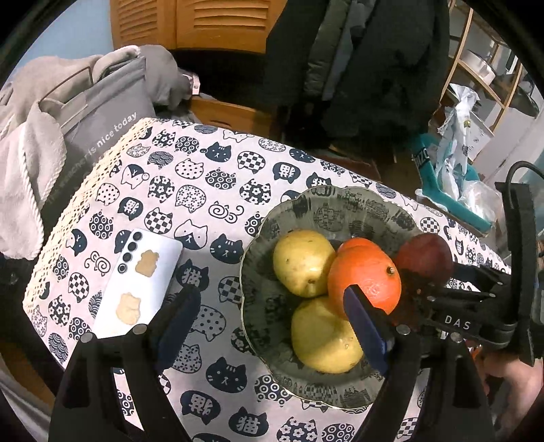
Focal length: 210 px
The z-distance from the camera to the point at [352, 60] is 12.1 inches.
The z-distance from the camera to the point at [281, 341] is 7.8 inches.
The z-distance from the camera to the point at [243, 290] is 6.9 inches.
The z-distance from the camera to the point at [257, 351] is 6.0 inches.
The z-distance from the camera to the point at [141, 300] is 7.1 inches.
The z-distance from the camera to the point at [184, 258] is 8.9 inches.
